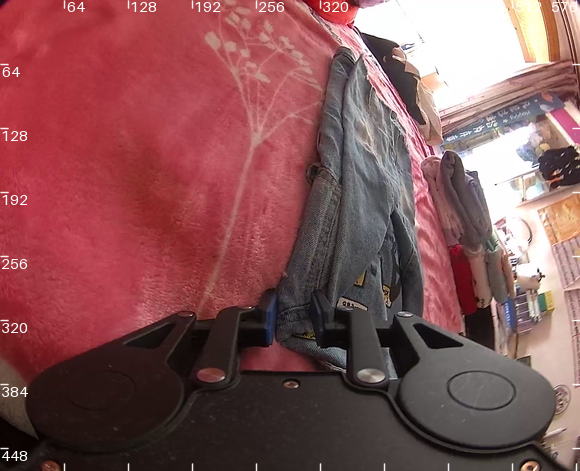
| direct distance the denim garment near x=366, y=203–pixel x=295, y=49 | 18.3cm |
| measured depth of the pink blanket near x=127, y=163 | 8.6cm |
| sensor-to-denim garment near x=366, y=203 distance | 20.1cm |
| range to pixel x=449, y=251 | 65.1cm |
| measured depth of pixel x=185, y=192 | 10.5cm |
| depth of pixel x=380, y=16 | 228.4cm |
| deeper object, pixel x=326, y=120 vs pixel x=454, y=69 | pixel x=454, y=69 |
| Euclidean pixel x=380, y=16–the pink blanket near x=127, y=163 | 352.7cm |
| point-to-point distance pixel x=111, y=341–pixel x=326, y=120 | 21.5cm |
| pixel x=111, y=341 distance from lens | 6.4cm |
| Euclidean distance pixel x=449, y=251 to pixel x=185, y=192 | 72.8cm |
